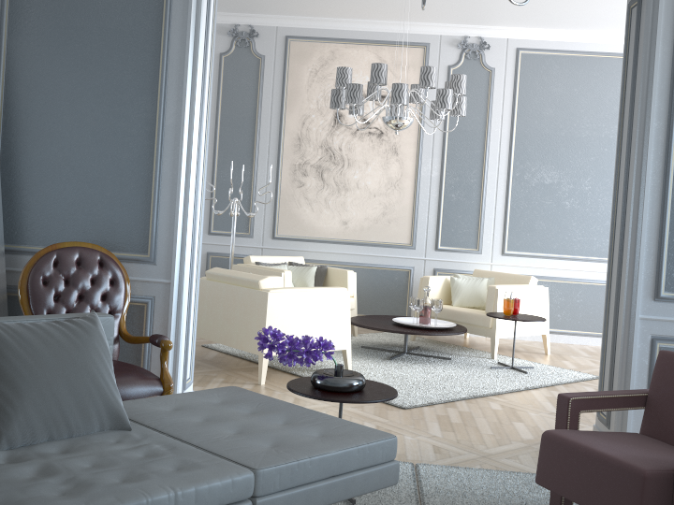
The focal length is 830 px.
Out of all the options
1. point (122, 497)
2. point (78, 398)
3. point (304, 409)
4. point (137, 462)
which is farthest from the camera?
point (304, 409)

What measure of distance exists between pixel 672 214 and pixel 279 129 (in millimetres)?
4328

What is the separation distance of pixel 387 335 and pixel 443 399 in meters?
2.34

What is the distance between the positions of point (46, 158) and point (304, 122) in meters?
3.80

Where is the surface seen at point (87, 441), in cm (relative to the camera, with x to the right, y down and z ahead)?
(-68, 52, 227)

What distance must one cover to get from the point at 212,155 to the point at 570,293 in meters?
3.42

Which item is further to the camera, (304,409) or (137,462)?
(304,409)

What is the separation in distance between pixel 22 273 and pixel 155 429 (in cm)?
140

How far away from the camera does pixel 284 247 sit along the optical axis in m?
7.51

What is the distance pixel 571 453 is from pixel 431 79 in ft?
11.2

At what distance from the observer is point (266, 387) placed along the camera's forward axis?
480cm

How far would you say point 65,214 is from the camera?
389 cm

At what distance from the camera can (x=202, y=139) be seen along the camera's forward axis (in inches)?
158

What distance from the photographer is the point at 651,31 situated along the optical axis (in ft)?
12.2

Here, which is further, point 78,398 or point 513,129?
point 513,129

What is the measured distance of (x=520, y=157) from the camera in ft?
24.2

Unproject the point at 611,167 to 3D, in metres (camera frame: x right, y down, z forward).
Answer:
(2.41, -0.75, 7.34)

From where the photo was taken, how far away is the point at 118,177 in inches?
152

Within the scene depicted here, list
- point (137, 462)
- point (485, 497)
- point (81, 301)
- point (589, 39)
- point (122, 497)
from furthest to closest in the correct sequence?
point (589, 39) > point (81, 301) > point (485, 497) > point (137, 462) > point (122, 497)

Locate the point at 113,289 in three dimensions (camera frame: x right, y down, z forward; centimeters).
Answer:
(-101, 17, 373)

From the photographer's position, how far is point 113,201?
3.88 meters

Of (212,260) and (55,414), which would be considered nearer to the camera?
(55,414)

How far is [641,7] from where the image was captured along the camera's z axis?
379 centimetres
